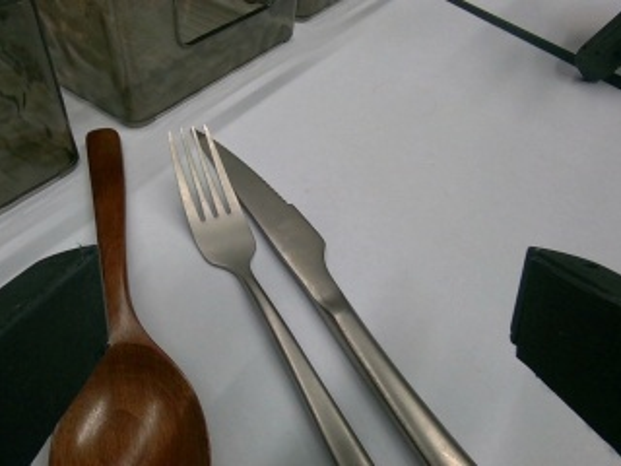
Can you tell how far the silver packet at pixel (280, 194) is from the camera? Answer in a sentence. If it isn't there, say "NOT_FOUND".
NOT_FOUND
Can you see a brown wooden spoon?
Yes.
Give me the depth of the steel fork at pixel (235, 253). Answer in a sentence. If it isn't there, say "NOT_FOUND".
I'd say 171 millimetres.
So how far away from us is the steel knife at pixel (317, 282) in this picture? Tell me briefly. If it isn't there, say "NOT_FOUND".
Looks like 167 millimetres.
